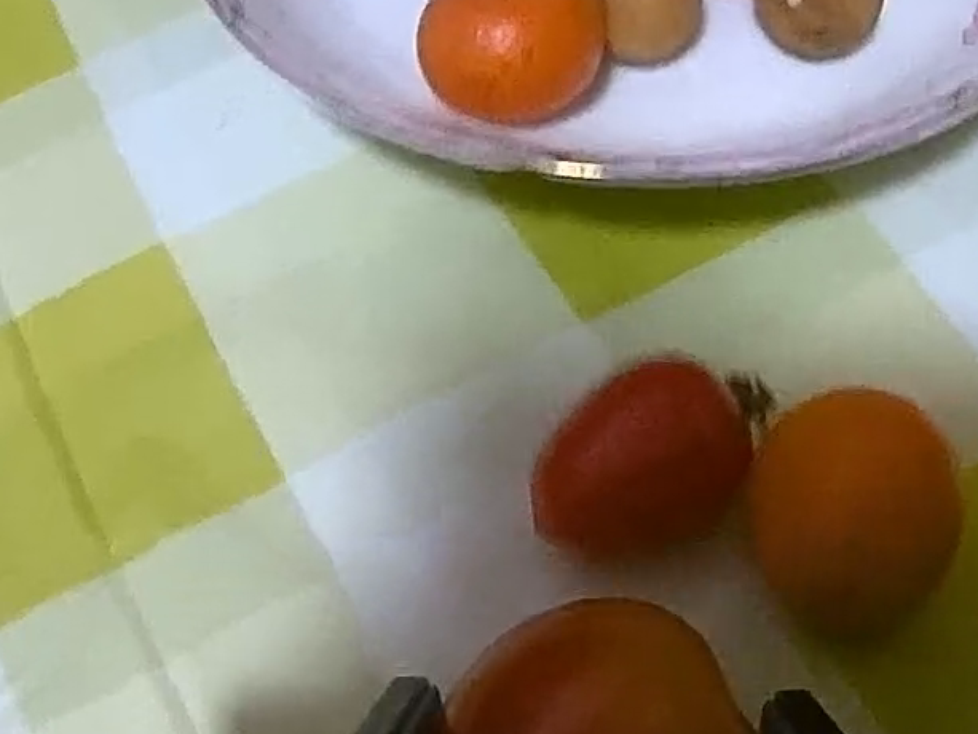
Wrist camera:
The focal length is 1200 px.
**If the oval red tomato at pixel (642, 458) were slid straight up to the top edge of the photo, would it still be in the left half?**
no

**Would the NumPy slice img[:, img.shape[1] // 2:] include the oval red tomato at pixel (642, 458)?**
yes

